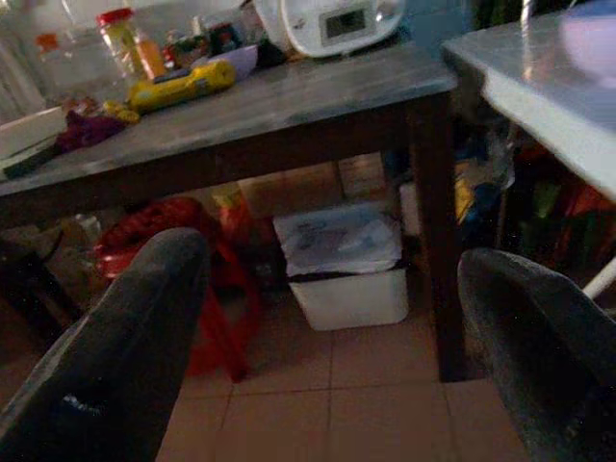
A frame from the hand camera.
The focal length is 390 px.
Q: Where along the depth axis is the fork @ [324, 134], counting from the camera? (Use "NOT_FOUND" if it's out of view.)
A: NOT_FOUND
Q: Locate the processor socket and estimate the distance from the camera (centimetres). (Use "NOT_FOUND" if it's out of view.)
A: NOT_FOUND
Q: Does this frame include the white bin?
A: Yep
